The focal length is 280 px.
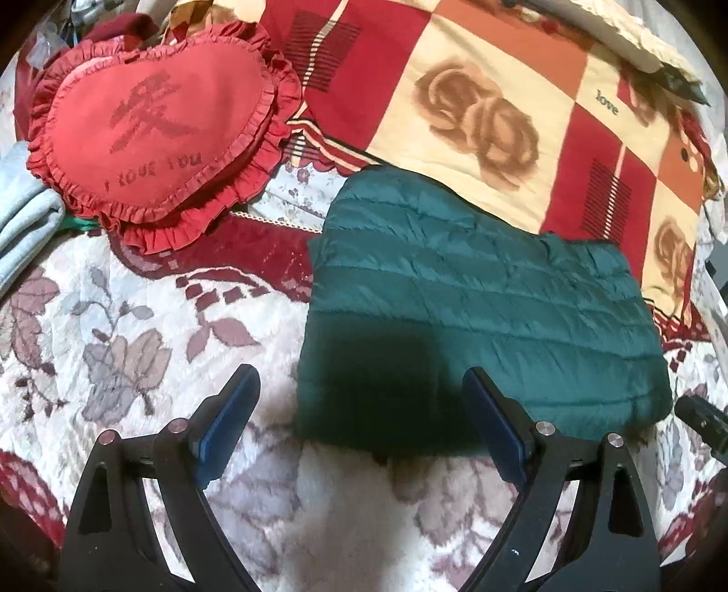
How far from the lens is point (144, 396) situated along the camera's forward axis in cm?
18.4

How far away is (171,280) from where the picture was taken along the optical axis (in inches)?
11.55

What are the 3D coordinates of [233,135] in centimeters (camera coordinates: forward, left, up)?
(29.6, 16.7, 21.4)

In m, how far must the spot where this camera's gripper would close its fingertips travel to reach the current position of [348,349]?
0.041

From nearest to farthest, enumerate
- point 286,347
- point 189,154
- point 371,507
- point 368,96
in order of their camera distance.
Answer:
point 371,507, point 286,347, point 189,154, point 368,96

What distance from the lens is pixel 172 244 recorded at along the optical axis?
1.003ft

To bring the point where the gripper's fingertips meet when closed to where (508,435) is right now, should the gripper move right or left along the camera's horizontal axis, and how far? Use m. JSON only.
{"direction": "right", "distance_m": 0.046}

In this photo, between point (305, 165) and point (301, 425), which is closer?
point (301, 425)

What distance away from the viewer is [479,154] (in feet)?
1.070

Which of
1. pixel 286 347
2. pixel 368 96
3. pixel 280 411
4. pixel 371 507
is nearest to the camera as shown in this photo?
pixel 371 507

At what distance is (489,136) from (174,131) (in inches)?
16.51

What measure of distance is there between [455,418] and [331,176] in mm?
324

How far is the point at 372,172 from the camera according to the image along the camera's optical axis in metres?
0.266

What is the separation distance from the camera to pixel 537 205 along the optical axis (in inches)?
13.10

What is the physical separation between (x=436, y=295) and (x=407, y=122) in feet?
0.880

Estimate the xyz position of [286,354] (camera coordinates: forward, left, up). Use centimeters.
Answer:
(23.0, 6.3, -4.7)

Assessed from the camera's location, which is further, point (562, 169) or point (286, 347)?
point (562, 169)

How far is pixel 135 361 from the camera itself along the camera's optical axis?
210 mm

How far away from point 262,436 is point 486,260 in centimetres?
22.4

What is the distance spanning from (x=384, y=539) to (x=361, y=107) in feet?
1.487

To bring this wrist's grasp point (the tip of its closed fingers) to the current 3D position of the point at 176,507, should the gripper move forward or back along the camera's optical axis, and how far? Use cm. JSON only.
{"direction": "back", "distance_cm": 9.0}

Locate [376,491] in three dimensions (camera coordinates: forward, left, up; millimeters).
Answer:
(160, -11, -133)

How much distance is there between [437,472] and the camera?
173 mm

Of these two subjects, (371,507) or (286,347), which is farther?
(286,347)

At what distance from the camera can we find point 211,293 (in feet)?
0.941

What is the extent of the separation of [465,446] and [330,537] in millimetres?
109

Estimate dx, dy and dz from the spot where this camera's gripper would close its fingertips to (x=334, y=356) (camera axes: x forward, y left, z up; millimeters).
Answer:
(39, 16, -1)
